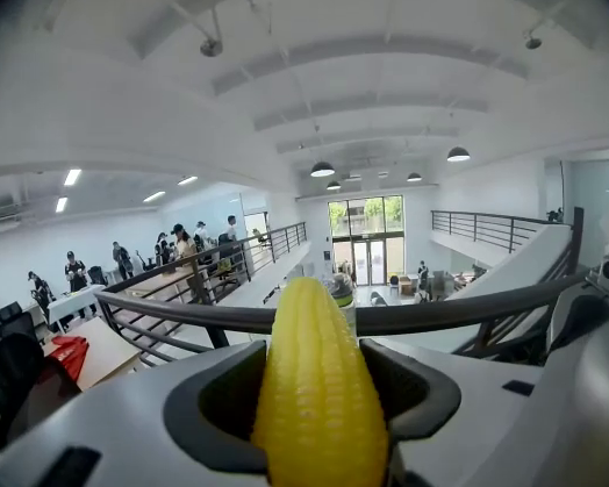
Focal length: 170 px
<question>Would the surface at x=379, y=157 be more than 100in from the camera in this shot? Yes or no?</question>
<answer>yes</answer>
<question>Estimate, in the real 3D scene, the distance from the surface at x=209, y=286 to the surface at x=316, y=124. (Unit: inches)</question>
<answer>165.8</answer>
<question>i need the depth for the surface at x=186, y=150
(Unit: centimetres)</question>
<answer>209.7</answer>
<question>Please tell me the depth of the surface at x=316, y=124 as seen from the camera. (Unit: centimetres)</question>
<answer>384.5</answer>
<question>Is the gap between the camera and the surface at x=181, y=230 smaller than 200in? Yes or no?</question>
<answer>yes</answer>
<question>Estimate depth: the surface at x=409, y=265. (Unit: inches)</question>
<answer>262.6</answer>
